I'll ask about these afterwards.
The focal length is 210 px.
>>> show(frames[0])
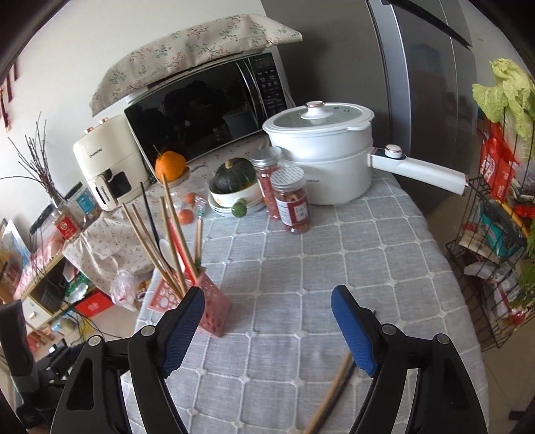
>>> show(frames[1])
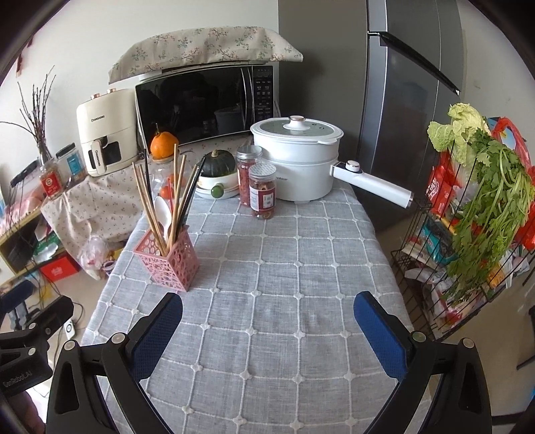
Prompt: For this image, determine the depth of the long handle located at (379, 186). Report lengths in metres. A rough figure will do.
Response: 0.41 m.

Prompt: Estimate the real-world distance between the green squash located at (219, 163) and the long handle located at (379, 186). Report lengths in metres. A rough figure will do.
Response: 0.39 m.

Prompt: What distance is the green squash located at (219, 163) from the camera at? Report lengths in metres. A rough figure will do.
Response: 0.50 m.

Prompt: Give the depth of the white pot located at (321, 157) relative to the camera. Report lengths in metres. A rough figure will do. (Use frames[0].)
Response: 0.33 m.

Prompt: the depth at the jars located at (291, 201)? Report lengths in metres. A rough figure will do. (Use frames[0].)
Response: 0.34 m.

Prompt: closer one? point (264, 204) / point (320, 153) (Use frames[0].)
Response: Point (320, 153).

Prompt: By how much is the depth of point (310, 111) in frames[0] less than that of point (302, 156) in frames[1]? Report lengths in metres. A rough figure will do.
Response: 0.06 m.

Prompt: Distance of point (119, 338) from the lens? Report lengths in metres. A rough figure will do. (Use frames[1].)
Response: 0.06 m.

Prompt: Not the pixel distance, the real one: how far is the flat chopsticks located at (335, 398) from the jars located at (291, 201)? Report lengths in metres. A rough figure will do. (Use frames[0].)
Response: 0.30 m.

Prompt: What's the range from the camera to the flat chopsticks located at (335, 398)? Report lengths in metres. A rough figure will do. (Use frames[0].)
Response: 0.18 m.

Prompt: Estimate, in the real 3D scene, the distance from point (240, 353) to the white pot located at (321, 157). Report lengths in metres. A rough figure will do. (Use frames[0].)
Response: 0.34 m.

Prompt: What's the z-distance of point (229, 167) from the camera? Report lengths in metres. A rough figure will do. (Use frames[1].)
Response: 0.52 m.

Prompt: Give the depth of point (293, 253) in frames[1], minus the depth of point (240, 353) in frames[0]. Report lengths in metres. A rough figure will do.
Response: 0.14 m.

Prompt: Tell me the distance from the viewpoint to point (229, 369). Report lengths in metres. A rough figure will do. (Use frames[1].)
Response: 0.24 m.

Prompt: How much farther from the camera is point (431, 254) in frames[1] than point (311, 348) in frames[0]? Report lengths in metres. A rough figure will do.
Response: 0.11 m.

